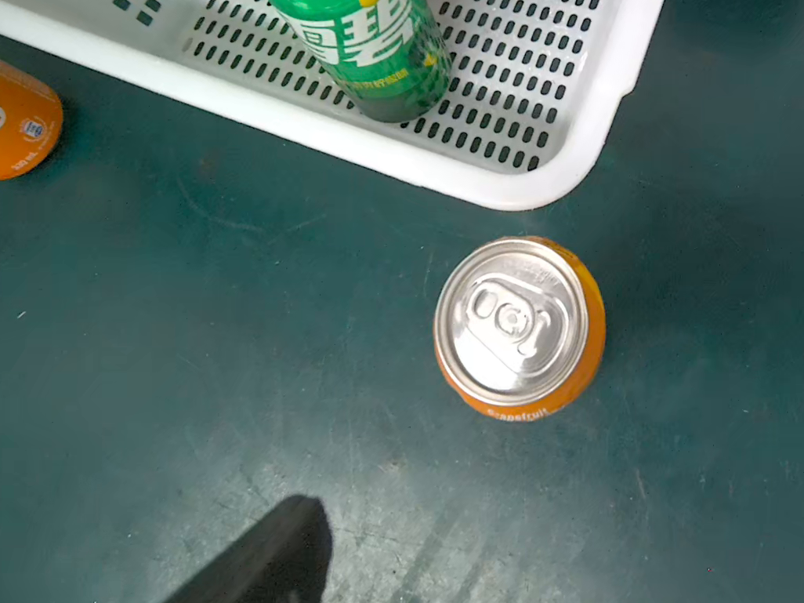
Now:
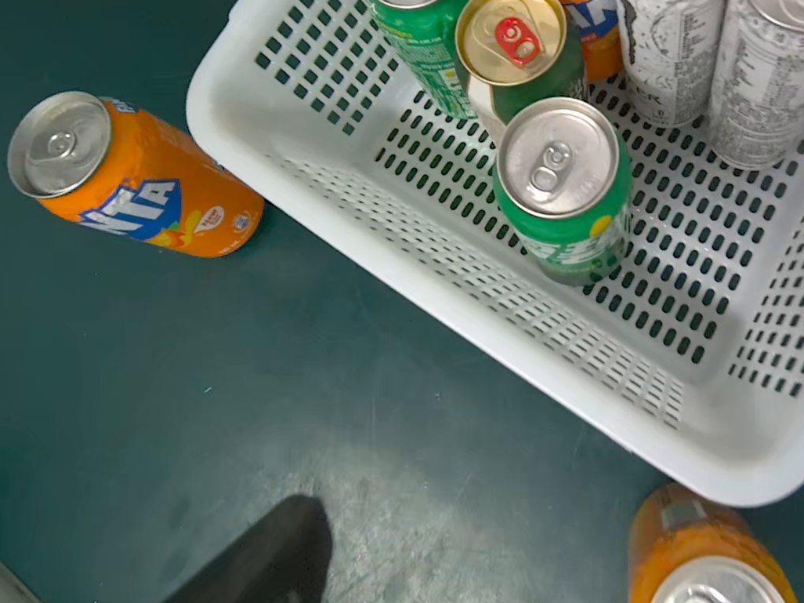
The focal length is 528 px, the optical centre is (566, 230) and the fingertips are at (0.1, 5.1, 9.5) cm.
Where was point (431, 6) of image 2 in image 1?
out of view
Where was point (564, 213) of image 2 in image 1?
out of view
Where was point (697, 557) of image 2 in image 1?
[483, 250]
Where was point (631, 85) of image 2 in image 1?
out of view
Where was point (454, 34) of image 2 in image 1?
out of view
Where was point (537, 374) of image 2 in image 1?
[353, 150]
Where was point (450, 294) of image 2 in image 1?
[257, 99]
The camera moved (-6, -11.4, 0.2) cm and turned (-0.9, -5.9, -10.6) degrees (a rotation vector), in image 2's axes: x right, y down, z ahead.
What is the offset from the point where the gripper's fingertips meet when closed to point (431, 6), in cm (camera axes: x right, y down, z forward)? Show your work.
Same point in image 1: out of view, so can't triangulate
Depth by eye ≈ 26.2 cm
Right of the camera ≈ -6.7 cm
Down from the camera ≈ -10.4 cm
Offset = (right, down, depth) − fingertips = (-6.7, -10.4, 26.2) − (0.1, 5.1, 9.5) = (-6.8, -15.5, 16.7) cm
Between the fingers? no
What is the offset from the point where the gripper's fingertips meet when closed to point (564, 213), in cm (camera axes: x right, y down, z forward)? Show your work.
Same point in image 1: out of view, so can't triangulate
Depth by eye ≈ 23.0 cm
Right of the camera = (x − centre x) × depth ÷ focal length = (564 − 566) × 23.0 ÷ 528 = -0.1 cm
Down from the camera = (y − centre y) × depth ÷ focal length = (213 − 230) × 23.0 ÷ 528 = -0.7 cm
Offset = (right, down, depth) − fingertips = (-0.1, -0.7, 23.0) − (0.1, 5.1, 9.5) = (-0.2, -5.8, 13.5) cm
Between the fingers? no
